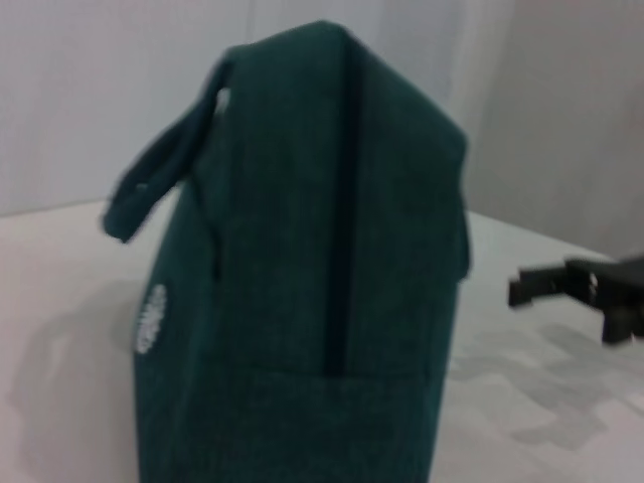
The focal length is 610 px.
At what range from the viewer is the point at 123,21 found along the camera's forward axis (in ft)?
1.774

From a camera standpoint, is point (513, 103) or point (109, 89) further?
point (513, 103)

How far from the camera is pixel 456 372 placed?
43.5cm

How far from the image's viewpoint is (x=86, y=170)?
566mm

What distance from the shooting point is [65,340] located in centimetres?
37.4

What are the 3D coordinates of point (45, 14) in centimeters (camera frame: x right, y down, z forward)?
(-20.9, -17.8, 47.9)

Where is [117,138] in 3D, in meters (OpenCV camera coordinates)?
(-0.188, -0.100, 0.584)

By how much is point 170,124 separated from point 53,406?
38.1 centimetres

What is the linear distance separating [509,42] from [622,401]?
121.0 centimetres

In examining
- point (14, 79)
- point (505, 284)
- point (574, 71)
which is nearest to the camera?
point (14, 79)

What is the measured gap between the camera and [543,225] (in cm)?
153.0

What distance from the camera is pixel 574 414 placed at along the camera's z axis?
415 millimetres

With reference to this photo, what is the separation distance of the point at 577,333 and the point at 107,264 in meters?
0.408

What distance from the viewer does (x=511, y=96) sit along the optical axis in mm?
1499

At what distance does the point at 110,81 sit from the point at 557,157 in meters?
1.209

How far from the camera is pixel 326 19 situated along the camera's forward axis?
810mm

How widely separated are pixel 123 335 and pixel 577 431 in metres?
0.297

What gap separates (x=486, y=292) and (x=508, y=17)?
1.030m

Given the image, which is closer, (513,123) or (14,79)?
(14,79)

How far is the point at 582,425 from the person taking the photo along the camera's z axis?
0.405 metres

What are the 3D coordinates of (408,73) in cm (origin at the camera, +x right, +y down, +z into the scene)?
(16.1, -29.7, 107.1)

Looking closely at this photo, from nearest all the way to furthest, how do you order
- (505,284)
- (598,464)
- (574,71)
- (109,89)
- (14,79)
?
(598,464) → (14,79) → (109,89) → (505,284) → (574,71)
